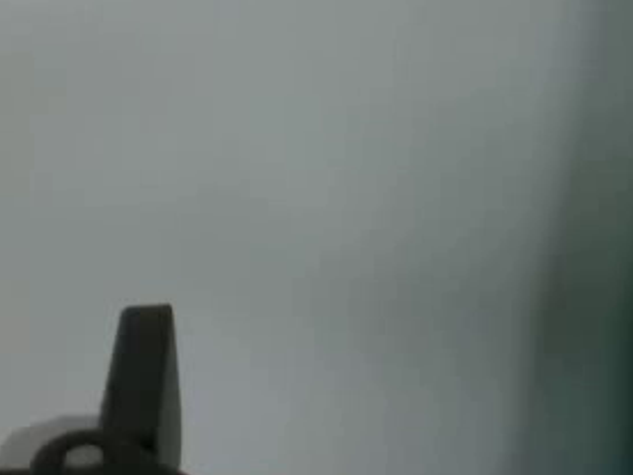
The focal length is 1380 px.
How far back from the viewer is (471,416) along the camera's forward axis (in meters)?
0.690

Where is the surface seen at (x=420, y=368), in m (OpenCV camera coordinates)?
(0.048, 0.061, 0.652)

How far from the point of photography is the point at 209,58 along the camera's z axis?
51.4 cm

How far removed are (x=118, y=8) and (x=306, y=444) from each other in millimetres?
219

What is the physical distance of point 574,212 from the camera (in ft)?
2.381

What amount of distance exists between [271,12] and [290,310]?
12.5 centimetres

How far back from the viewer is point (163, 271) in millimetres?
517

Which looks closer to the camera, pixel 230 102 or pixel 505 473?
pixel 230 102

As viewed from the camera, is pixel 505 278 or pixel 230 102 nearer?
pixel 230 102

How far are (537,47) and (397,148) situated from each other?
110 mm

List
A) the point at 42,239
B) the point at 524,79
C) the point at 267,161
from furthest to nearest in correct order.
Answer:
the point at 524,79, the point at 267,161, the point at 42,239

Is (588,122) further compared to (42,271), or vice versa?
(588,122)

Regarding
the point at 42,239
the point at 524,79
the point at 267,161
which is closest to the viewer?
the point at 42,239

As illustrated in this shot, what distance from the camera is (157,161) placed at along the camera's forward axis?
503mm

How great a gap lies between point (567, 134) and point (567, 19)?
0.193 ft

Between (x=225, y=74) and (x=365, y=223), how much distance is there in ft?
0.369

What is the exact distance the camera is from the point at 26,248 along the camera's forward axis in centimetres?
46.6

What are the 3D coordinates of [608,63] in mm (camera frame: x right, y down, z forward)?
(151, -90, 723)

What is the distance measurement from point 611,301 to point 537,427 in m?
0.085

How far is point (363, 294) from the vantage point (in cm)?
61.0

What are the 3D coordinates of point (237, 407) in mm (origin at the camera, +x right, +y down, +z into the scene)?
(-32, 69, 563)

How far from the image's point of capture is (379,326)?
0.623 metres

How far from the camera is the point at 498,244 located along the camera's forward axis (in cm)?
68.0
